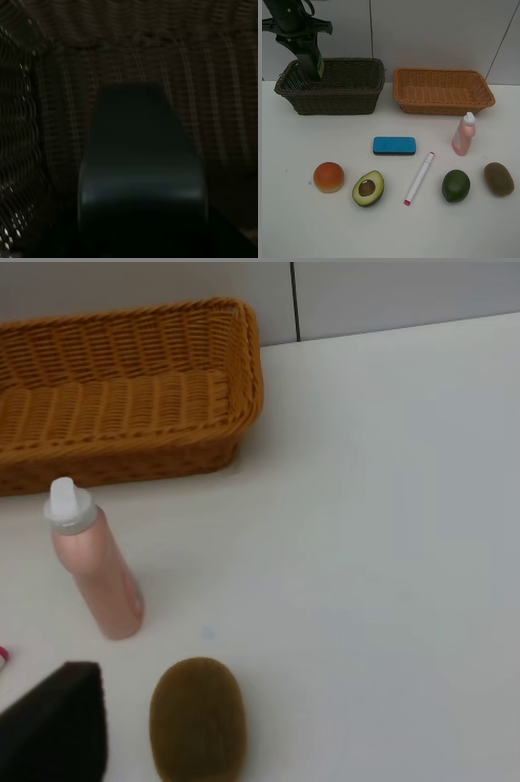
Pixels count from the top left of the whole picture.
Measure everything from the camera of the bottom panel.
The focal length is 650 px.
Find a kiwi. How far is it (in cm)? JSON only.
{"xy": [196, 717], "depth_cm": 36.6}
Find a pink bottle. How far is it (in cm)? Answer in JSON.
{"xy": [97, 565], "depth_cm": 38.4}
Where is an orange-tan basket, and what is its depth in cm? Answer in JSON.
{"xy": [101, 392], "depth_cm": 62.7}
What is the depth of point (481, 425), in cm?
55.3
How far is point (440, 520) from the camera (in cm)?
48.9
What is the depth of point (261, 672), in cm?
41.8
